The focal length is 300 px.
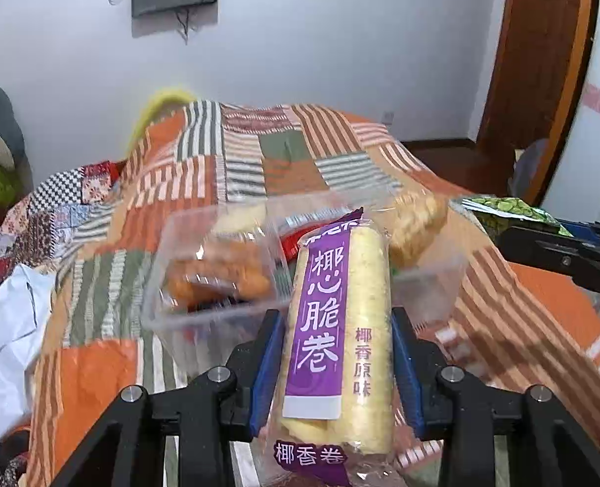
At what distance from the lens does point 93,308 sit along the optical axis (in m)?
0.278

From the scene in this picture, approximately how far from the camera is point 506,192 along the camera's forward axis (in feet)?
5.307

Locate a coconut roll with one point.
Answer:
[336,330]

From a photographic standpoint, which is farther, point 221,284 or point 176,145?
point 176,145

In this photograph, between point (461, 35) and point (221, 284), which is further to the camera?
point (461, 35)

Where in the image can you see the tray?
[198,310]

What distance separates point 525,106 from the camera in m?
1.450

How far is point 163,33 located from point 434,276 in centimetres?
148.7

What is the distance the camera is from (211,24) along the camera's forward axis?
1.099m

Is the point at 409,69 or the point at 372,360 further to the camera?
the point at 409,69

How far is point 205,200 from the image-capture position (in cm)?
50.0

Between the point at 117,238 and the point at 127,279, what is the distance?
0.163 m

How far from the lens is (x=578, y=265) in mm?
88

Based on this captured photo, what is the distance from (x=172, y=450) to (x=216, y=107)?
0.705m

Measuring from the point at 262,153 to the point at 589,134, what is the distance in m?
1.209

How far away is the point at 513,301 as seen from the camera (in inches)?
10.48

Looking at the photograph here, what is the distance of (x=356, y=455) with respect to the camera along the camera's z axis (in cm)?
7.3

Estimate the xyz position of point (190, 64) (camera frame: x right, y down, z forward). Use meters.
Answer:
(-0.549, -0.837, 1.196)

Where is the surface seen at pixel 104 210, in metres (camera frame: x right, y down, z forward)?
(-0.377, -0.060, 0.491)
